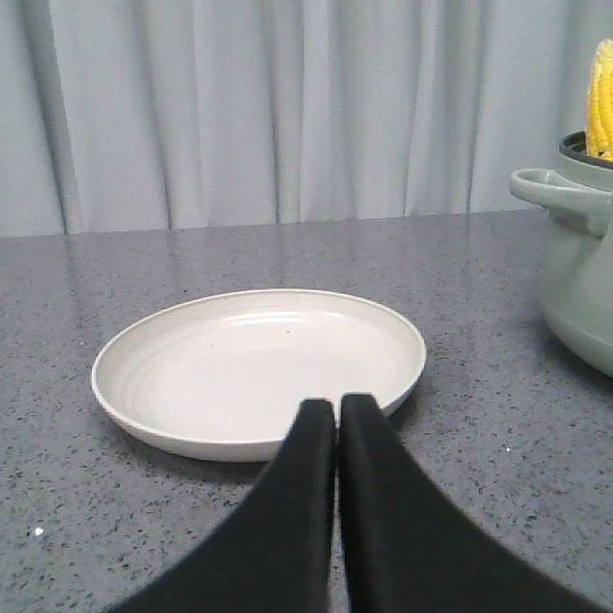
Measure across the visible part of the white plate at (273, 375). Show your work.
Real size ≈ 18.6 cm
Opposite edges: (92, 375), (418, 375)
Size in pixels = 418 - 92 = 326 px
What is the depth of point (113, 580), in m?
0.259
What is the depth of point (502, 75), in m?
0.755
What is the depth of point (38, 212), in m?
0.747
